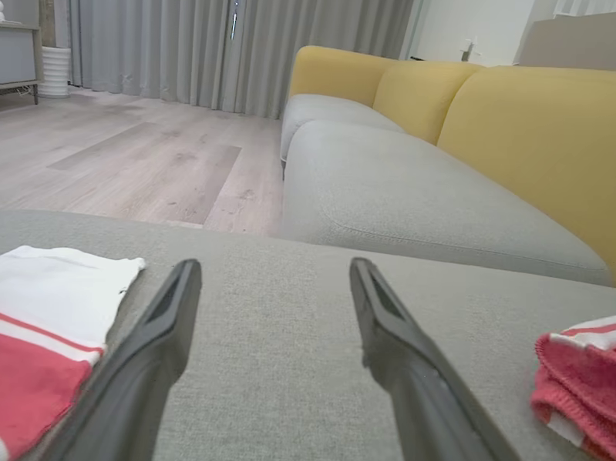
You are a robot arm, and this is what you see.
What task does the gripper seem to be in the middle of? It seems to be handling or tidying the red-and-white cloths on the grey upholstered surface.
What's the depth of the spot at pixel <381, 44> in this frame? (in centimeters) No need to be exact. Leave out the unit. 341
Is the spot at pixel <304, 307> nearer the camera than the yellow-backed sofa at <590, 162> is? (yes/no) Yes
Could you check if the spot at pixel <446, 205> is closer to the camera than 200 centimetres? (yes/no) Yes
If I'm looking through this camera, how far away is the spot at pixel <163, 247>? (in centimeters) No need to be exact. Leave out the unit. 36
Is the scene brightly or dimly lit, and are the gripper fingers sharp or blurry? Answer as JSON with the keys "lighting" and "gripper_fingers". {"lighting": "bright", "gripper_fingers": "blurry"}
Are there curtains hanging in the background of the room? Yes, grey curtains.
